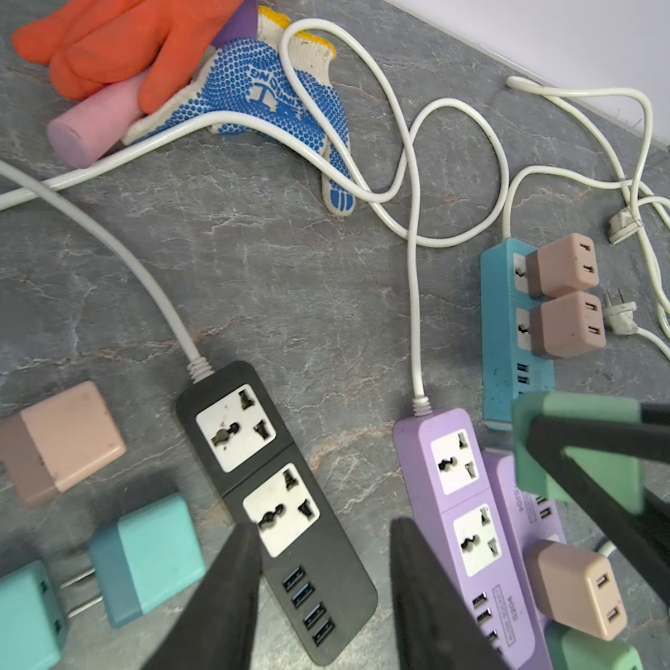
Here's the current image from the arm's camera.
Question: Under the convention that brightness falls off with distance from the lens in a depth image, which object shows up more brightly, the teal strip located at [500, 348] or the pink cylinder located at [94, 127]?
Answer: the pink cylinder

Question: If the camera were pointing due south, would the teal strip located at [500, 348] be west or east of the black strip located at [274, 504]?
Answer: west

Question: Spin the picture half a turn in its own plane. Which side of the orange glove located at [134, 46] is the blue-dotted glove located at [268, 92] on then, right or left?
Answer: left

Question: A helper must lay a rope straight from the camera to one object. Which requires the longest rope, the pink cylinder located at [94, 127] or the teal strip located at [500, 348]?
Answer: the teal strip

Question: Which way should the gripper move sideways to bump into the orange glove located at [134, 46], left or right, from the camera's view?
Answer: left

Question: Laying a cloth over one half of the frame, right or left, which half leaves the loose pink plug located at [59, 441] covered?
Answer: left

